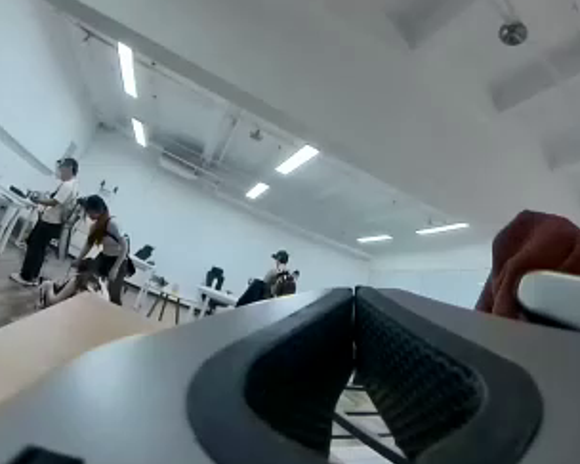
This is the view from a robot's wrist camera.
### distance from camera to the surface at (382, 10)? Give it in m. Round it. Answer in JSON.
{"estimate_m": 2.08}

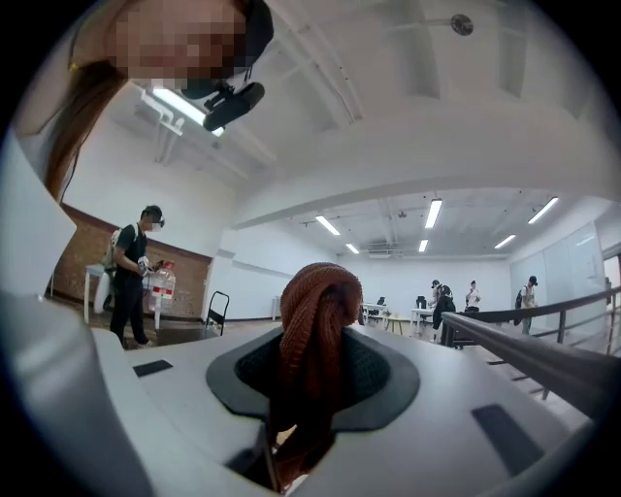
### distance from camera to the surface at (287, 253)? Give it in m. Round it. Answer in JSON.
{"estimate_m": 4.97}

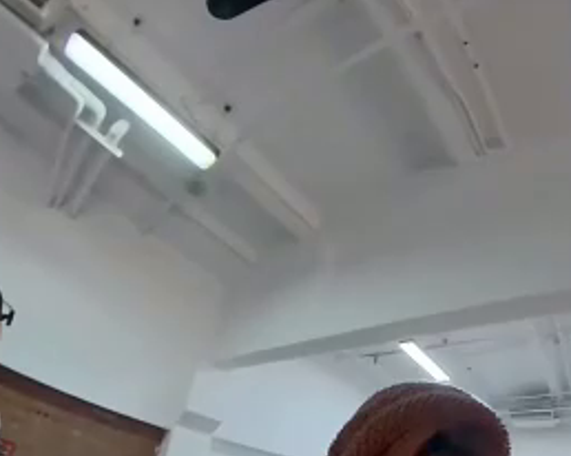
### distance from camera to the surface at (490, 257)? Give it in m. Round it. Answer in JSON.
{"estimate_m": 1.69}

